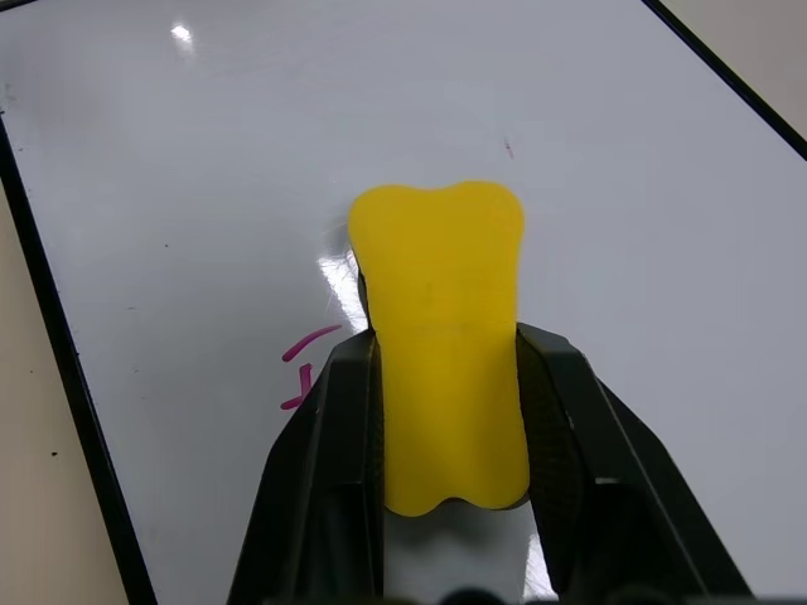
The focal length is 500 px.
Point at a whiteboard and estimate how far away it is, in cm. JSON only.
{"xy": [155, 230], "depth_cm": 12.5}
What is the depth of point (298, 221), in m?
0.127
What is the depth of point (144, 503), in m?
0.102
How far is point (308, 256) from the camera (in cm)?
12.4
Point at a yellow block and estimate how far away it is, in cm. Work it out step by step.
Pixel: (435, 251)
Opposite edges: (434, 190), (449, 497)
Apparent span = √((449 - 434)² + (497 - 190)²) = 307 px
Physical span ≈ 6.0 cm
Distance = focal length · physical span / apparent span = 500 · 6.0 / 307 = 9.8 cm
